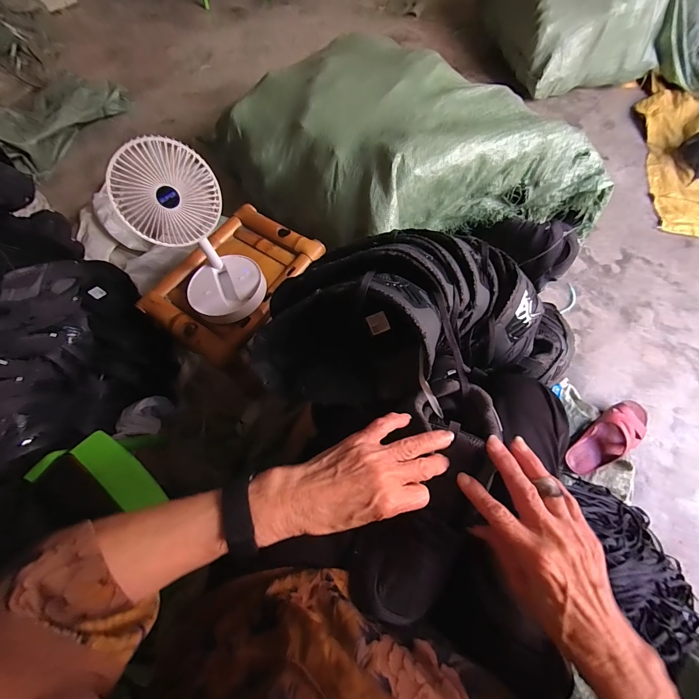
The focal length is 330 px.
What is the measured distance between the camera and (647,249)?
3.595 ft

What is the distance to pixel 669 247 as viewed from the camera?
109.4 cm

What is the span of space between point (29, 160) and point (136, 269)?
1024 millimetres

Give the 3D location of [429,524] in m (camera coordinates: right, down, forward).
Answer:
(0.079, 0.175, 0.331)

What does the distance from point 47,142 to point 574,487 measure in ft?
7.814

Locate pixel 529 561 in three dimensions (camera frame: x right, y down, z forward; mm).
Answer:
(141, 166, 261)

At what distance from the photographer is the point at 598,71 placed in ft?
4.685

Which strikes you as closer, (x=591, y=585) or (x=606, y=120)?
(x=591, y=585)

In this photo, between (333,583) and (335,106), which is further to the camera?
(335,106)

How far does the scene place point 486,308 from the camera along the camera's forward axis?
43.1cm

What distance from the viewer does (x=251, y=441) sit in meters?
0.772

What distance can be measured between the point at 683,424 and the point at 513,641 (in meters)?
0.874

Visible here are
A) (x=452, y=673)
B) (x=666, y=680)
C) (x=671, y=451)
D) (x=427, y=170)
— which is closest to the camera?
(x=666, y=680)

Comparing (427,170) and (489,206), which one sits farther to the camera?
(489,206)

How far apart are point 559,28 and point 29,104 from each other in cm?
251.4

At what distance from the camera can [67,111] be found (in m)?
1.527

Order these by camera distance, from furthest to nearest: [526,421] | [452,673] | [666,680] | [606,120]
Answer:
1. [606,120]
2. [526,421]
3. [452,673]
4. [666,680]

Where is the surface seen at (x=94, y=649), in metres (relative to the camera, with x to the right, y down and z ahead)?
(-0.176, 0.206, 0.223)

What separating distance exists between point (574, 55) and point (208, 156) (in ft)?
4.800

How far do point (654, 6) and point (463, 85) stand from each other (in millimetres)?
1207

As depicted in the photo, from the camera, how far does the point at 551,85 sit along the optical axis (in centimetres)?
137.0

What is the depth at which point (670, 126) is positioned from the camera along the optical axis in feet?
4.467

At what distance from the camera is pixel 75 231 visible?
3.634ft
